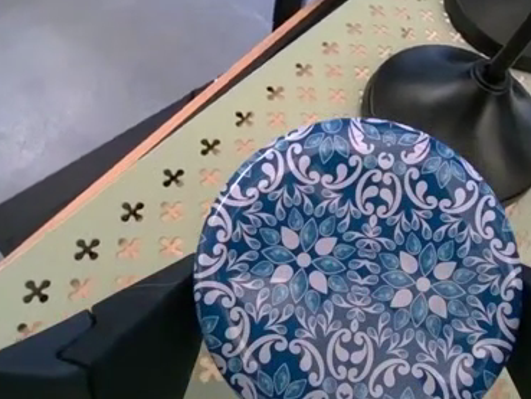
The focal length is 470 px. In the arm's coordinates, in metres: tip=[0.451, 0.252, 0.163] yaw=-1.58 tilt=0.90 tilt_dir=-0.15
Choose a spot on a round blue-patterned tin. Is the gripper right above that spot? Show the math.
Round blue-patterned tin: pixel (359, 275)
Spot straight below the gripper: (345, 274)
Offset right in the image ≈ -0.005 m (measured in the arm's xy plane; from this camera angle, the point appears right of the landing spot)
Offset up in the image ≈ -0.010 m
Image right, in the arm's axes = (cos(yaw), sin(yaw)) = (cos(-1.58), sin(-1.58)) = (-0.009, -1.000)
Image up, in the arm's axes = (-sin(yaw), cos(yaw)) = (1.000, -0.009)
Move = offset right · image right + offset up · image up = -0.005 · (-0.009, -1.000) + (-0.010) · (1.000, -0.009) = (-0.010, 0.005) m
New position = tip + move = (0.451, 0.252) + (-0.010, 0.005) = (0.441, 0.257) m
Distance to move = √((-0.010)² + 0.005²) = 0.011 m
Lined up (within 0.02 m)? 0.011 < 0.02, so yes
